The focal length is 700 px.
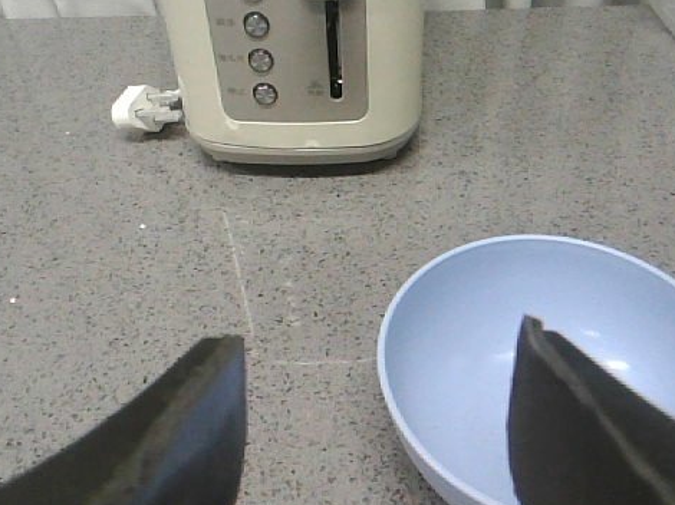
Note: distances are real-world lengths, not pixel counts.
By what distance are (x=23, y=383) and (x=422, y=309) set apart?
18.5cm

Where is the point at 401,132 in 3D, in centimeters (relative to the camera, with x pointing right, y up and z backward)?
(3.9, 7.3, -42.3)

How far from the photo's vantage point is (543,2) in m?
0.64

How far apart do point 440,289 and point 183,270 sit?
0.494 ft

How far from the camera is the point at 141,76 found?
1.791 feet

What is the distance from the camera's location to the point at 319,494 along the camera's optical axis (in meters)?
0.29

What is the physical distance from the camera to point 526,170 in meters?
0.43

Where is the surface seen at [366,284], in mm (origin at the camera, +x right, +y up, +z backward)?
(15, -17, -368)

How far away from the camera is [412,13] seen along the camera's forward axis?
0.38 meters

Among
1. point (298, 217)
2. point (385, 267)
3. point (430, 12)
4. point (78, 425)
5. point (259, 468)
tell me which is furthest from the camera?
point (430, 12)

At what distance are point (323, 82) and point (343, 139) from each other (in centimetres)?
3.9

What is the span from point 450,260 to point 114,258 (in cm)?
19.4

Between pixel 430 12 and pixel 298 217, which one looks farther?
pixel 430 12

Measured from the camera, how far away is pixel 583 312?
31.0cm

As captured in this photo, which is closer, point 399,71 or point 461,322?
point 461,322

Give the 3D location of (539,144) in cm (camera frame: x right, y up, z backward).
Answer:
(13.3, 7.1, -45.5)

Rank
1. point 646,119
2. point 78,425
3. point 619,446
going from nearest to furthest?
point 619,446 < point 78,425 < point 646,119

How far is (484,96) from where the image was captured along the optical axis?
502 millimetres

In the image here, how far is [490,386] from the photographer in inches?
12.15

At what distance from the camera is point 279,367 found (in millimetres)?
332

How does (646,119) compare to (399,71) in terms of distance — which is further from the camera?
(646,119)

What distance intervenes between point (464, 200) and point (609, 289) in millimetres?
130

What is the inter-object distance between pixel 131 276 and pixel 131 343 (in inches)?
1.87
